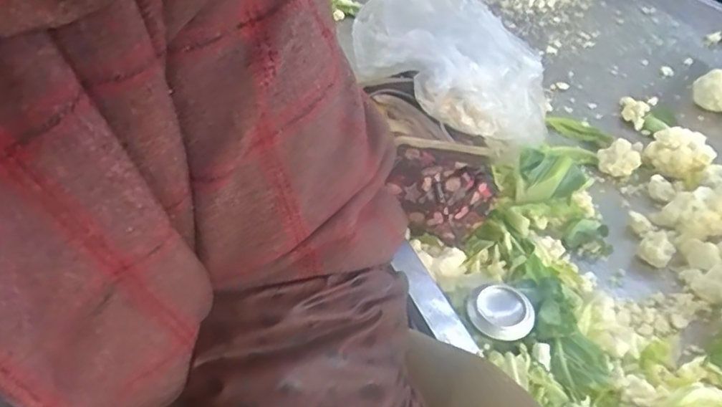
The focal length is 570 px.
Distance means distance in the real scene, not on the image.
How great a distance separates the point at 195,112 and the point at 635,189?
77.6 centimetres

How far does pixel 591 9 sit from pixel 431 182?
85.2cm

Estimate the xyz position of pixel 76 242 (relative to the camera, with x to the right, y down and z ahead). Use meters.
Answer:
(-0.092, 0.013, 0.185)

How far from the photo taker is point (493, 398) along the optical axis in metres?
0.342

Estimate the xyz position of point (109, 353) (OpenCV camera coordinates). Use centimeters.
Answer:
(-9.7, 5.8, 22.1)

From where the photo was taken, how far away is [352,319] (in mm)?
293

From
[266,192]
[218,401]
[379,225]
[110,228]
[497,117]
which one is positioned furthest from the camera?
[497,117]

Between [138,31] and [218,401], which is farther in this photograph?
[218,401]

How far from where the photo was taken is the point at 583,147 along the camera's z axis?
89.5cm

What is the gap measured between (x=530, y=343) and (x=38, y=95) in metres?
0.488

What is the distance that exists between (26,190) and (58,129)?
0.021 meters

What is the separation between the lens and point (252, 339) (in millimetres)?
285

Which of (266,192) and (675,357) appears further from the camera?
(675,357)

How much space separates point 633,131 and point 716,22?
396 millimetres

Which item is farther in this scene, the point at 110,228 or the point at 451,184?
the point at 451,184

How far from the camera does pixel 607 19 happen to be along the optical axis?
1.225 metres

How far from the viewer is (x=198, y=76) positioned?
0.211 m

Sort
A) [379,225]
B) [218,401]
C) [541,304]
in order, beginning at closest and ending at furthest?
1. [218,401]
2. [379,225]
3. [541,304]

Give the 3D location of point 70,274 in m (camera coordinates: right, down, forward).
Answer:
(-0.096, 0.024, 0.189)

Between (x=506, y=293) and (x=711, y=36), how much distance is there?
0.897m

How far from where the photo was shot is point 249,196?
0.251 meters

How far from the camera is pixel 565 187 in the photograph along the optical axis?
734 millimetres

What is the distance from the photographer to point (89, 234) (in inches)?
7.36
